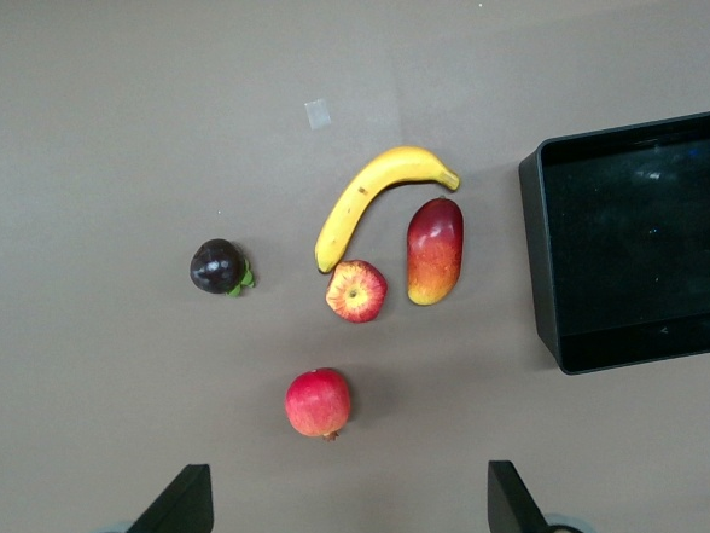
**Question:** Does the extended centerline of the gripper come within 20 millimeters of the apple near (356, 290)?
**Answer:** No

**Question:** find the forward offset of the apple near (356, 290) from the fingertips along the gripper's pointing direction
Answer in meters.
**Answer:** About 0.355 meters along the axis.

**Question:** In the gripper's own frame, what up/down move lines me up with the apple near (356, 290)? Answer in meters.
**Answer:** The TCP, moving up or down in the tool frame to center on the apple near (356, 290), needs to go 0.036 meters up.

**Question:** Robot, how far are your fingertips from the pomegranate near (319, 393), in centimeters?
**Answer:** 38.1 centimeters.

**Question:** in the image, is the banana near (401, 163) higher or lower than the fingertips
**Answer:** In the image, the banana near (401, 163) appears higher than the fingertips.

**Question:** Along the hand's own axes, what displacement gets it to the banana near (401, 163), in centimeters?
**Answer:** Measured from the fingertips in gripper coordinates, the banana near (401, 163) lies 3.0 centimeters to the right, 17.4 centimeters up and 36.2 centimeters forward.

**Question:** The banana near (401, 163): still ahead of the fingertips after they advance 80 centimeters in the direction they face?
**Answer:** No

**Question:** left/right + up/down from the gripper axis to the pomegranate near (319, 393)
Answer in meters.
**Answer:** Move 0.063 meters to the left and 0.083 meters down.

